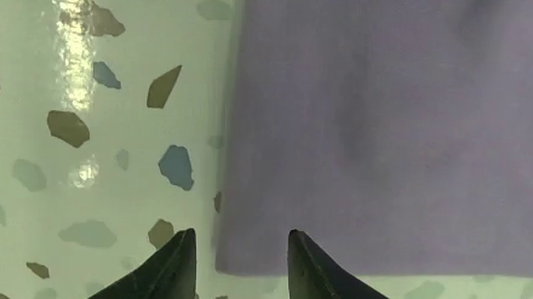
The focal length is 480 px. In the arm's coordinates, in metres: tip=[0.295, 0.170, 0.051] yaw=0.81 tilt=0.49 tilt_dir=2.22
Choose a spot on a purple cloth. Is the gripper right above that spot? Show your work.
Purple cloth: at (427, 111)
Spot straight below the gripper: (231, 189)
Offset right in the image ≈ 0.074 m
Offset up in the image ≈ 0.031 m
Image right, in the arm's axes = (cos(yaw), sin(yaw)) = (cos(0.81), sin(0.81)) = (0.689, 0.724)
Image up, in the arm's axes = (-sin(yaw), cos(yaw)) = (-0.724, 0.689)
Move = offset right × image right + offset up × image up = 0.074 × (0.689, 0.724) + 0.031 × (-0.724, 0.689) = (0.029, 0.075) m
New position = tip + move = (0.295, 0.170) + (0.029, 0.075) = (0.324, 0.245) m
Length of the move = √(0.029² + 0.075²) = 0.080 m
Lined up (within 0.02 m)? 0.080 ≥ 0.02, so no
